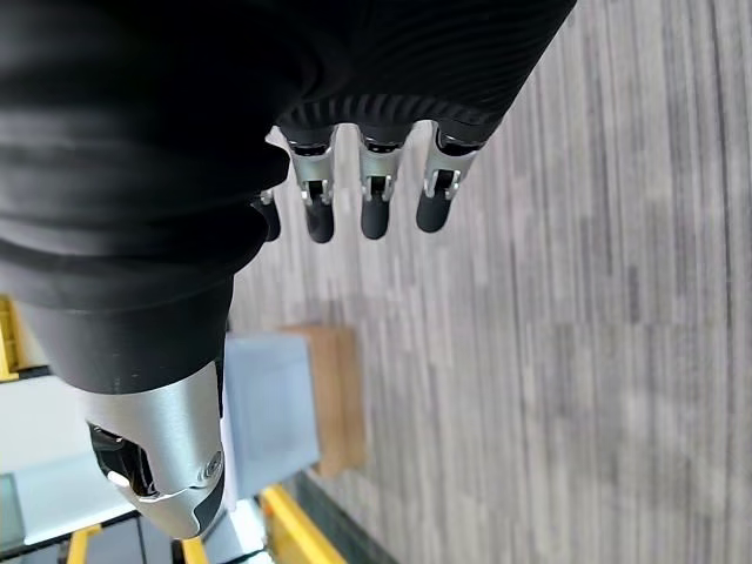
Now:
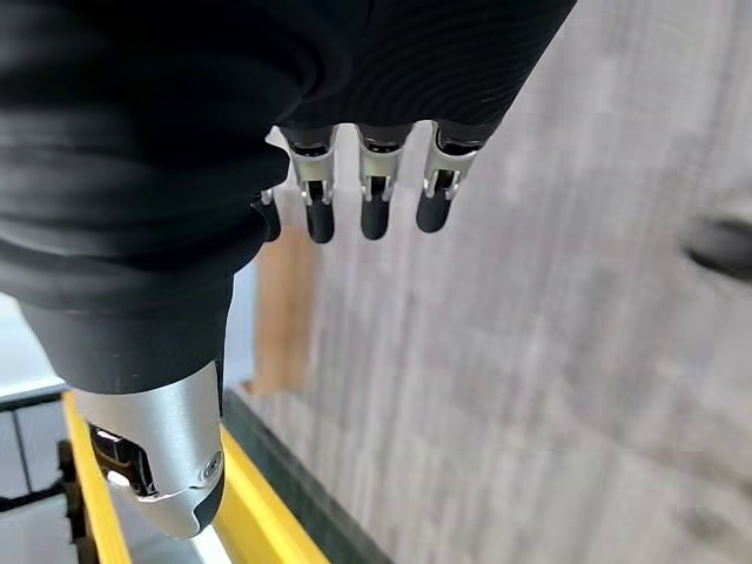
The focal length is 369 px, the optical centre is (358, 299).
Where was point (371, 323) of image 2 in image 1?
[407, 395]
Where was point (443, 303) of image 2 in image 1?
[455, 369]
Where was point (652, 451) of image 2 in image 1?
[650, 477]
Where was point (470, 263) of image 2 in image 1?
[466, 332]
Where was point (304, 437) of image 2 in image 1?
[374, 514]
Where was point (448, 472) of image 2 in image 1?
[498, 530]
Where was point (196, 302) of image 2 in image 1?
on the gripper
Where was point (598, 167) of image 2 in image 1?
[530, 247]
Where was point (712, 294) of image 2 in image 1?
[641, 329]
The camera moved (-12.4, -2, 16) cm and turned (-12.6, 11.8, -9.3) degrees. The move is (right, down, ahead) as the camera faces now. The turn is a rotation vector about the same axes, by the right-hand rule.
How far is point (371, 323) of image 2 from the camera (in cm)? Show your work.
Same point in image 1: (407, 395)
Lens distortion: small
Corrected for the turn = (407, 395) rotated by (12.6, -11.8, 9.3) degrees = (321, 312)
Shift in x = 321 - 371 = -50 px
Pixels from centre = 321 - 358 = -37 px
Depth = (focal length * move right - pixels from centre * move ahead) / shift = (369 * (-12.4) - (-37) * 16) / (-50) = (-4575.6 - (-592)) / (-50) = -3983.6 / (-50) = 79.7 cm
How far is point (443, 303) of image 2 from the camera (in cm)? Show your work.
Same point in image 1: (455, 369)
Lens distortion: small
Corrected for the turn = (455, 369) rotated by (12.6, -11.8, 9.3) degrees = (370, 294)
Shift in x = 370 - 443 = -73 px
Pixels from centre = 370 - 358 = 12 px
Depth = (focal length * move right - pixels from centre * move ahead) / shift = (369 * (-12.4) - 12 * 16) / (-73) = (-4575.6 - 192) / (-73) = -4767.6 / (-73) = 65.3 cm
